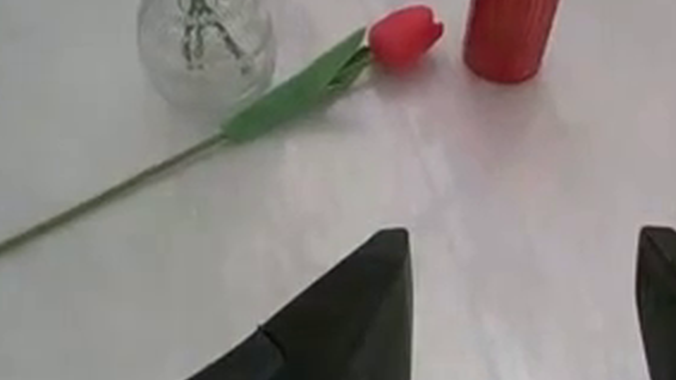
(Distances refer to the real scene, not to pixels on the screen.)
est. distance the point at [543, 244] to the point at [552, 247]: 0.5 cm
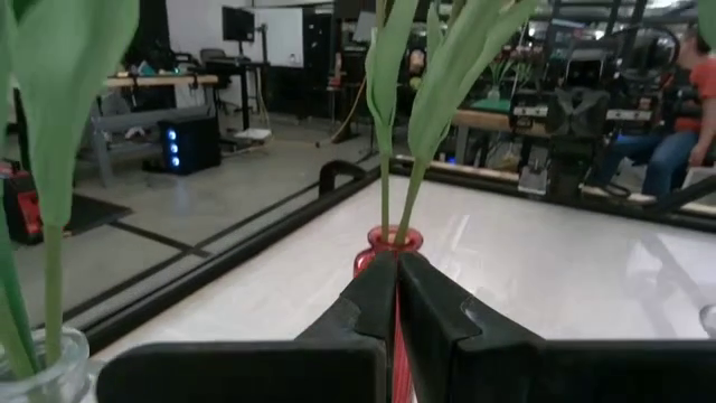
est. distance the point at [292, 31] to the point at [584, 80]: 547.0 cm
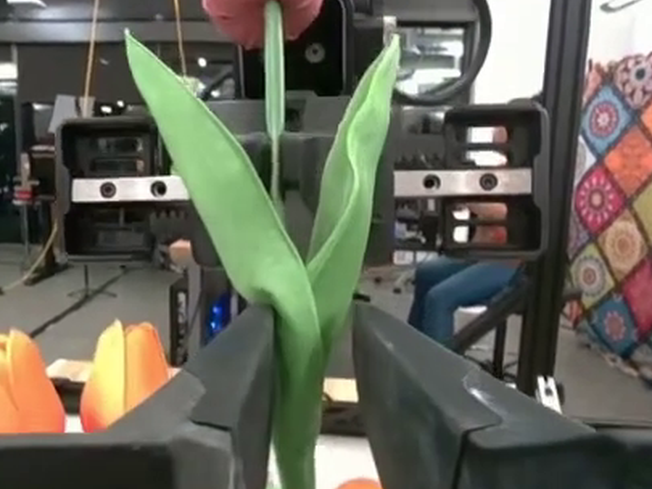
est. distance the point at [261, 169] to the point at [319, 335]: 4.7 cm
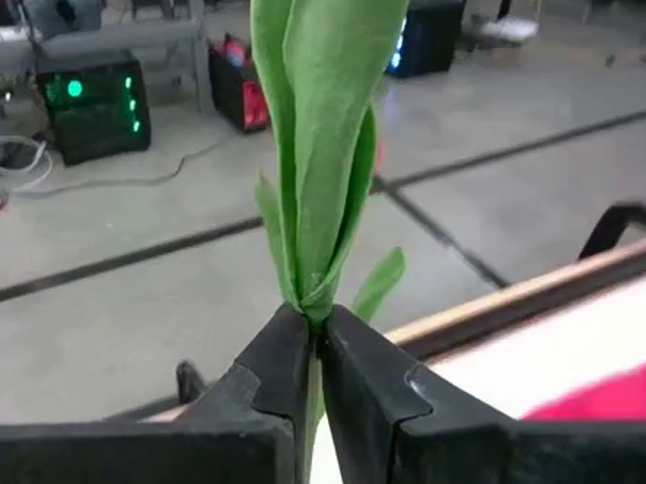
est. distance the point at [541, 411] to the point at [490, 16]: 442.2 cm
